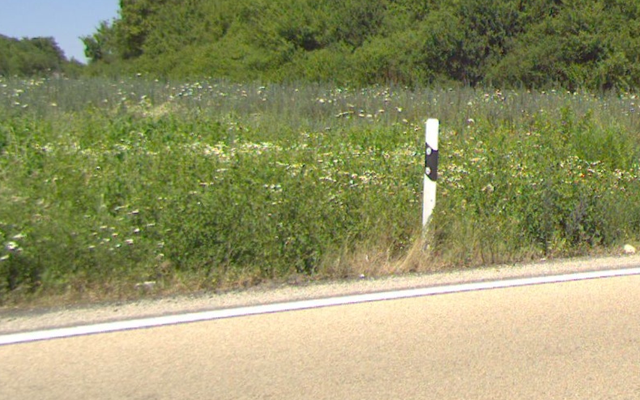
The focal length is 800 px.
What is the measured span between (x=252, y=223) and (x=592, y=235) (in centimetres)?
297

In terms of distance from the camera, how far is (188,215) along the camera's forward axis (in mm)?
6114

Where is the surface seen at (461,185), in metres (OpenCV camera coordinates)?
(1.29, -0.11, 7.30)

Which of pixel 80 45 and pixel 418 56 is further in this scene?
pixel 80 45

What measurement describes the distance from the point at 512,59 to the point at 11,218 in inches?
1589

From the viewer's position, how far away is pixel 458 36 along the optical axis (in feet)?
147

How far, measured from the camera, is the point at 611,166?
8576mm

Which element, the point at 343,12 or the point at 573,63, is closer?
the point at 573,63

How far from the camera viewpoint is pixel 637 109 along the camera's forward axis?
60.7 ft

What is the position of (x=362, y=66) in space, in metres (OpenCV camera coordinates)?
(2.55, -7.76, 49.03)

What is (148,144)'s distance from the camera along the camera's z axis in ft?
30.9

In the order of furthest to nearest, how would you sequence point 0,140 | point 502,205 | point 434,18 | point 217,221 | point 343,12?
point 343,12 > point 434,18 > point 0,140 > point 502,205 > point 217,221

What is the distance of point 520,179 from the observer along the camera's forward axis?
7314 millimetres

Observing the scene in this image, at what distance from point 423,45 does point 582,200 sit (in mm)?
41091

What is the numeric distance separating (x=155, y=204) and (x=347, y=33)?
156ft

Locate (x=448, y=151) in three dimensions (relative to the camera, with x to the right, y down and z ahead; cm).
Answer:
(142, -50, 892)

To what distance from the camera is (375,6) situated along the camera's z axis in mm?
53228

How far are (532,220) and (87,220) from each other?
348cm

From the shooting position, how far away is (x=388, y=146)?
855 cm

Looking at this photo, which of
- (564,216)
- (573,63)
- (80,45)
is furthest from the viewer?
(80,45)

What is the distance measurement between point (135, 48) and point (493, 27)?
40.6 metres

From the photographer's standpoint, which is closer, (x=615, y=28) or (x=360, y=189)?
(x=360, y=189)

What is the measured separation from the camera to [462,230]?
21.5ft
